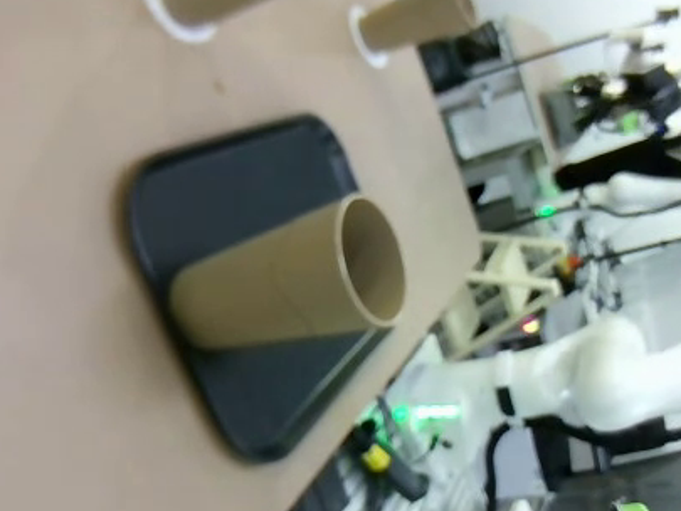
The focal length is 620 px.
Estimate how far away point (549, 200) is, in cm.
231.1
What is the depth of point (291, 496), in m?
0.511
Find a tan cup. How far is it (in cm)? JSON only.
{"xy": [318, 276], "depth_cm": 35.6}
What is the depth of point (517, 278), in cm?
203.8
